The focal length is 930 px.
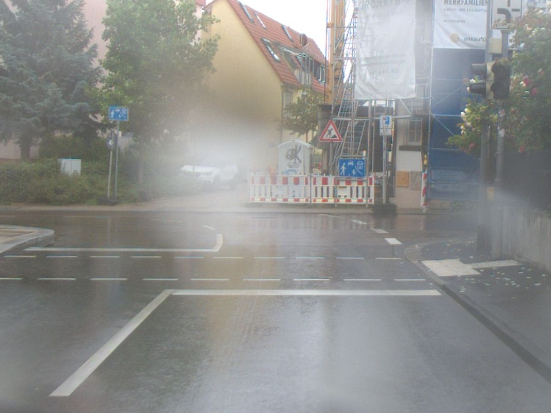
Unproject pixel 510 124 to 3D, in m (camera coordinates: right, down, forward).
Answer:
(3.87, -1.28, 15.10)

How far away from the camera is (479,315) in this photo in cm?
970

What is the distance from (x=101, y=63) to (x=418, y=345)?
30551 millimetres

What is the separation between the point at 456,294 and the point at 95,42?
3585cm

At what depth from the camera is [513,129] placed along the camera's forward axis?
16119 millimetres

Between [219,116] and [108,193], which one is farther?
[219,116]

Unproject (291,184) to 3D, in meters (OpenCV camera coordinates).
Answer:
(0.56, -0.74, 31.89)

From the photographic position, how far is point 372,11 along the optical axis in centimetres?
3151

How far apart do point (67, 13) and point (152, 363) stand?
102ft

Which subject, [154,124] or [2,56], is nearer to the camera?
[154,124]

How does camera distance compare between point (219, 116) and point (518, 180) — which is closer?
point (518, 180)

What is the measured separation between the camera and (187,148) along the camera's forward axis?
47.4m

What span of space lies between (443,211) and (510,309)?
20016 mm

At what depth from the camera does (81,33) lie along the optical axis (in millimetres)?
36578

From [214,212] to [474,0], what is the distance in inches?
419

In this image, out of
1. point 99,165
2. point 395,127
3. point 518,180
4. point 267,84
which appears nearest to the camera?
point 518,180

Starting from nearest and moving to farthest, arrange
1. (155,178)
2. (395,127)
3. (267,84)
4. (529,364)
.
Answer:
(529,364)
(395,127)
(155,178)
(267,84)

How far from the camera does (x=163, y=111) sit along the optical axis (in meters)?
35.0

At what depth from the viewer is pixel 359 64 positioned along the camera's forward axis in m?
32.1

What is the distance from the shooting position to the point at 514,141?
593 inches

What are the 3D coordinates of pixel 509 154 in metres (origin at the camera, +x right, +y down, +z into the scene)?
(3.92, -0.82, 15.34)

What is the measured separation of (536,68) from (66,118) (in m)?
25.6

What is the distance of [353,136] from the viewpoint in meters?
32.2
